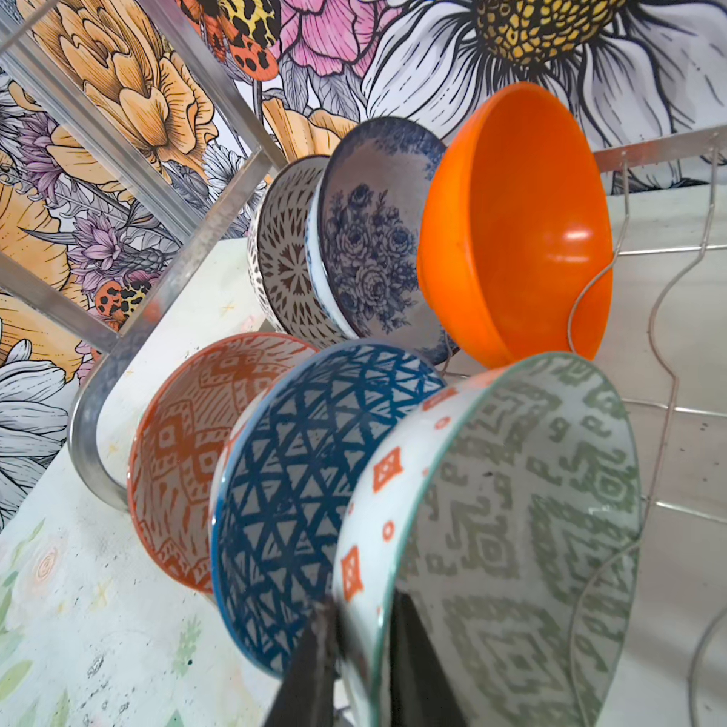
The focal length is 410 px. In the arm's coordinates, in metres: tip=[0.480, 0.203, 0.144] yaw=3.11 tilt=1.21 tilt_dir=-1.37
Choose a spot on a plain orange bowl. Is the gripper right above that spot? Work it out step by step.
Plain orange bowl: pixel (516, 225)
Spot straight below the gripper: (447, 649)
Gap right in the picture ≈ 0.064 m
Gap up in the picture ≈ 0.161 m
Picture right, in the arm's axes = (cos(yaw), sin(yaw)) = (cos(3.11), sin(3.11)) = (-1.000, 0.032)
Picture up, in the arm's axes = (-sin(yaw), cos(yaw)) = (-0.032, -1.000)
Move = gap right × picture right + gap up × picture up = 0.064 × (-1.000, 0.032) + 0.161 × (-0.032, -1.000) = (-0.069, -0.159) m
Target = tip + move = (0.480, 0.203) + (-0.069, -0.159) = (0.411, 0.044) m
Distance to move = √((-0.069)² + (-0.159)²) = 0.173 m
Lined up (within 0.02 m)? 0.173 ≥ 0.02, so no
